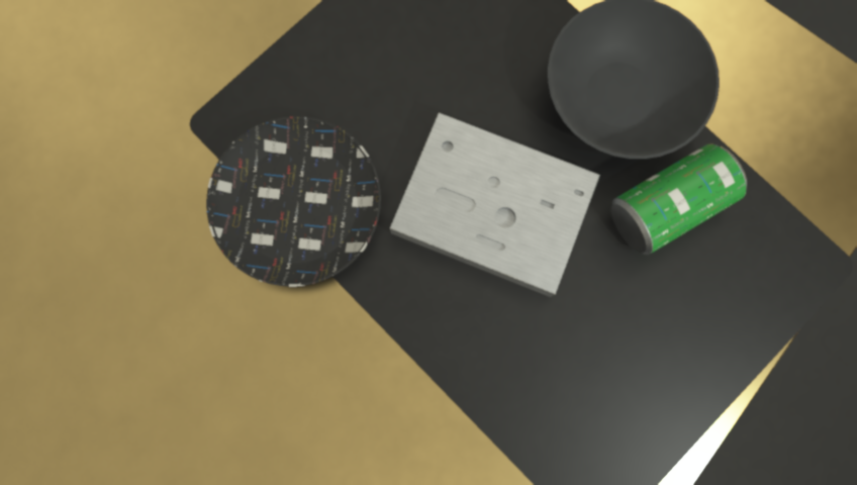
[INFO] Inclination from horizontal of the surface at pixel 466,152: 0°
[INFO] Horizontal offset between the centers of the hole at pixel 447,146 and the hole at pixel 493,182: 62 millimetres
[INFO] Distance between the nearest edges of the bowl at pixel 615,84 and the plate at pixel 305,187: 196 millimetres
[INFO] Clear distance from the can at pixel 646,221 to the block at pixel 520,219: 22 millimetres
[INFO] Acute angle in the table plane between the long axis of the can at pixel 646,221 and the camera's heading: 58°
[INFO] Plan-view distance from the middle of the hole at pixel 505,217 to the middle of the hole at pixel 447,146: 96 millimetres
